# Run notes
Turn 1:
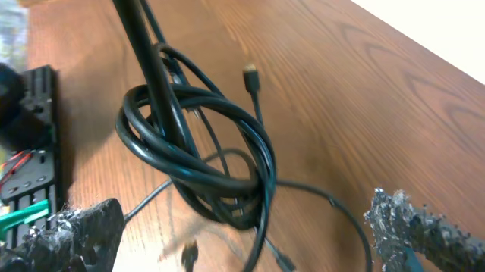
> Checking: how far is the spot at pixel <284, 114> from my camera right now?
Looks like 43.8 cm.
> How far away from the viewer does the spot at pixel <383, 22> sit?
The spot at pixel <383, 22> sits about 58.9 cm away.
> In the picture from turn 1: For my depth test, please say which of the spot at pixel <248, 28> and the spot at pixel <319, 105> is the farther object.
Farther: the spot at pixel <248, 28>
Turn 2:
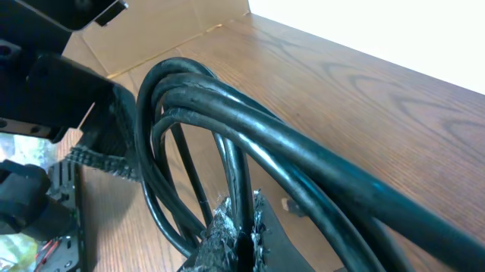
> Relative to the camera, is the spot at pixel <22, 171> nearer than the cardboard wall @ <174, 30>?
Yep
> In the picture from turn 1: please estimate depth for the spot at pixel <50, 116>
Roughly 41.6 cm from the viewpoint.
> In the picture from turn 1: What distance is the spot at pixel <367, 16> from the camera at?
60.6 cm or so.
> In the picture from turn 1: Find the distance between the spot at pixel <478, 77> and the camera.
Estimated at 46.5 cm.
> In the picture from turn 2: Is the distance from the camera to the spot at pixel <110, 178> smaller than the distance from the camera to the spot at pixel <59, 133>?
Nope
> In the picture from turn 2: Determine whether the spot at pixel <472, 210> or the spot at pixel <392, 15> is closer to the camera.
Should be the spot at pixel <472, 210>.
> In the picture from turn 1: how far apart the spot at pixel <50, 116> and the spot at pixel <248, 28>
Estimated: 45.0 cm.
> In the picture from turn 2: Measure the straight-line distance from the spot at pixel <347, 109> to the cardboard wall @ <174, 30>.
Best guess: 69.8 cm.
